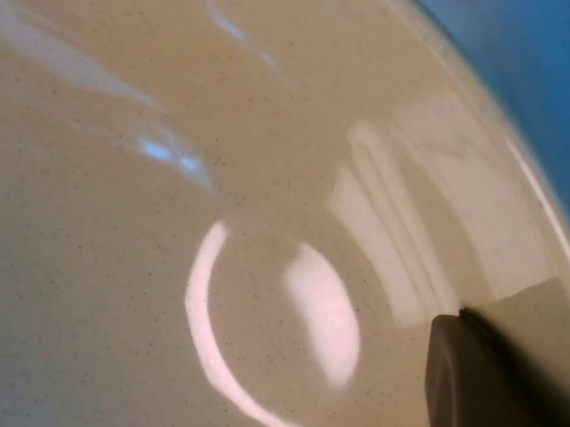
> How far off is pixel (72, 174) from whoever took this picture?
18.2cm
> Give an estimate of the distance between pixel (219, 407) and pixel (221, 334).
2.7cm
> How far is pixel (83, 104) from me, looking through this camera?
17.3cm
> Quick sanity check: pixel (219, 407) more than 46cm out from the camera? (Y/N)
N
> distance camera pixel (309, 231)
16.4cm
